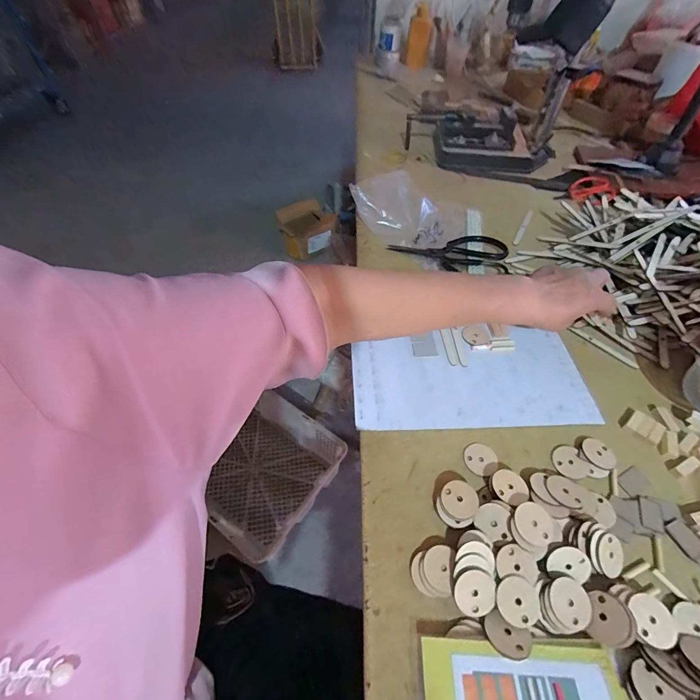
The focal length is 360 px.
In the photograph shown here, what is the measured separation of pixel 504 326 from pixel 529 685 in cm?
36.3

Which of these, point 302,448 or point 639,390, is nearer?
point 639,390

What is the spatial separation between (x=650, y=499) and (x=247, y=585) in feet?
1.43

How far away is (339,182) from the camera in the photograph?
1.72 meters

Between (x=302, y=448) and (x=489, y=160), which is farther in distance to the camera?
(x=302, y=448)

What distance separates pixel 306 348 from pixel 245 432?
95.8 cm

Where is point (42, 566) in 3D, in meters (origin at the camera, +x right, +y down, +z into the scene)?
(-0.156, 0.110, 0.181)

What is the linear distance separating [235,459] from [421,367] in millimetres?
885

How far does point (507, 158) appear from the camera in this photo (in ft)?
2.52

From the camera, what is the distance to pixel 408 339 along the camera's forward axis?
1.537 ft

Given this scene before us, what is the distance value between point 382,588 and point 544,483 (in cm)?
18.0

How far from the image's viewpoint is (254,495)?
3.491 feet

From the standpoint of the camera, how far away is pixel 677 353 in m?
0.47

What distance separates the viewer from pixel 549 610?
11.03 inches

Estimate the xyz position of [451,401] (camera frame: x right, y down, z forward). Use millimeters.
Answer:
(119, 60, 417)

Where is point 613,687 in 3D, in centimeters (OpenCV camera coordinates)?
(18.9, 24.2, 25.4)

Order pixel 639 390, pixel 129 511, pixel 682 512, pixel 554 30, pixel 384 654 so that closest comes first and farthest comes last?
pixel 129 511 < pixel 384 654 < pixel 682 512 < pixel 639 390 < pixel 554 30

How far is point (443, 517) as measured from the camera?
32.6 cm

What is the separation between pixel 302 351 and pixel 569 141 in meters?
0.97

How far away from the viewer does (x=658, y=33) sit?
113.8 centimetres

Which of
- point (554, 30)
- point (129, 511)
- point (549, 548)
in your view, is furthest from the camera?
point (554, 30)

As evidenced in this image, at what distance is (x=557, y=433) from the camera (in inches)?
15.28
